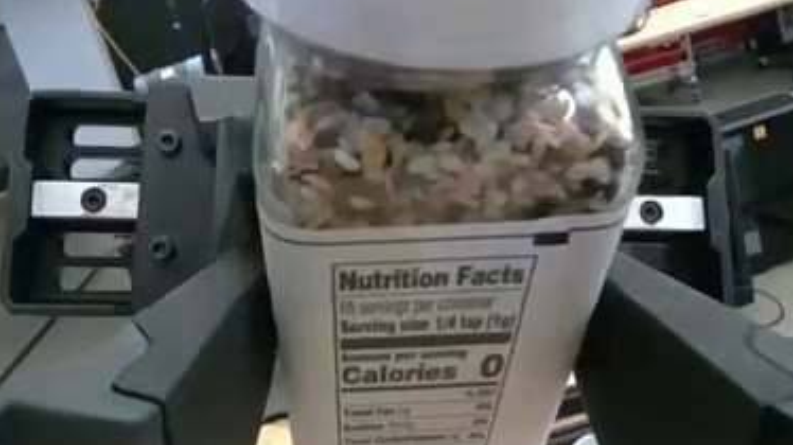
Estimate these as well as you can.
The distance separating the jar label at [429, 312] from the fingertips is 2.9 cm.
